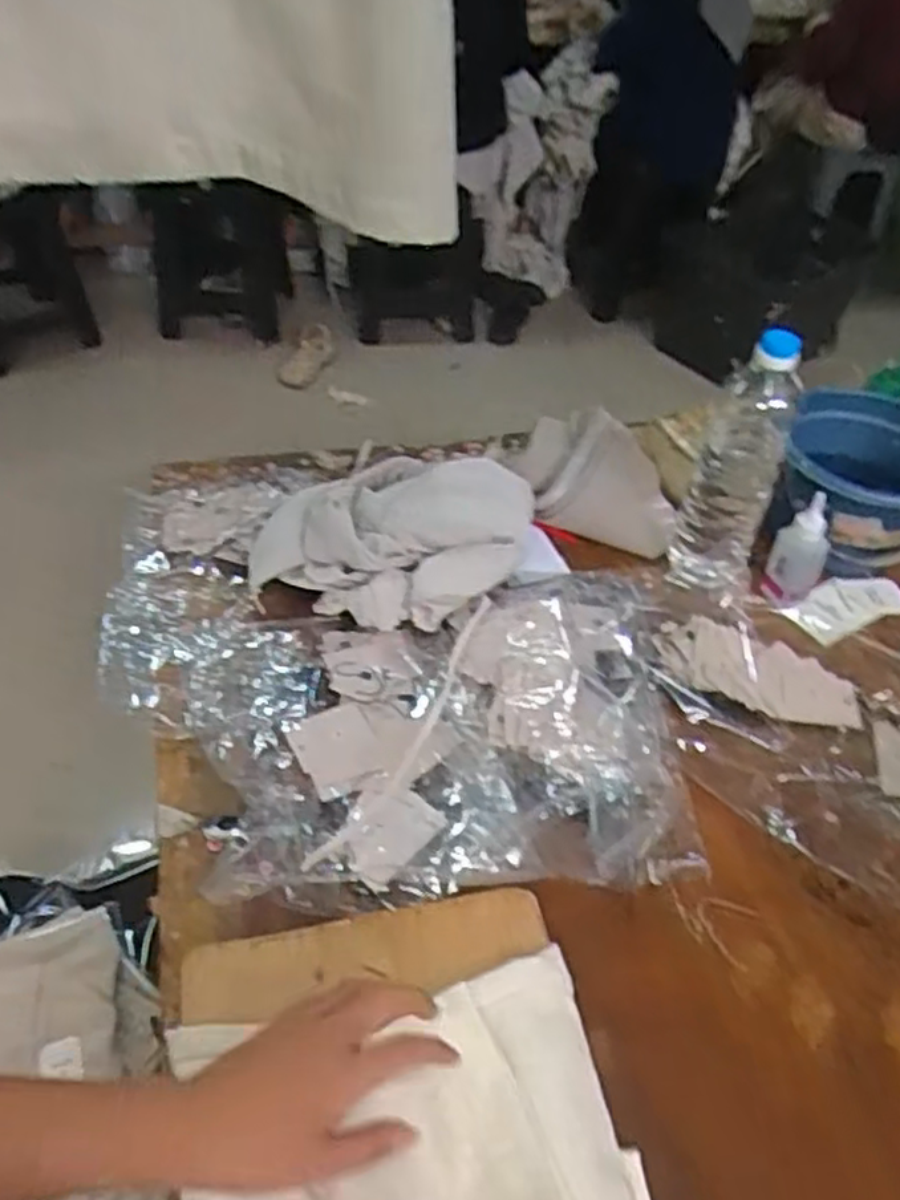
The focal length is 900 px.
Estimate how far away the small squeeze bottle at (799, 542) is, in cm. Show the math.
Edges: (819, 491), (780, 606)
Actual size ≈ 12.0 cm
Size in pixels = √((819 − 780)² + (606 − 491)²) = 121 px
Depth = focal length × actual size / size in pixels = 900 × 12.0 / 121 = 89.3 cm
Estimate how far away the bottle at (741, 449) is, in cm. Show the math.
Edges: (776, 327), (701, 592)
Actual size ≈ 26.6 cm
Size in pixels = √((776 − 701)² + (592 − 327)²) = 275 px
Depth = focal length × actual size / size in pixels = 900 × 26.6 / 275 = 87.1 cm
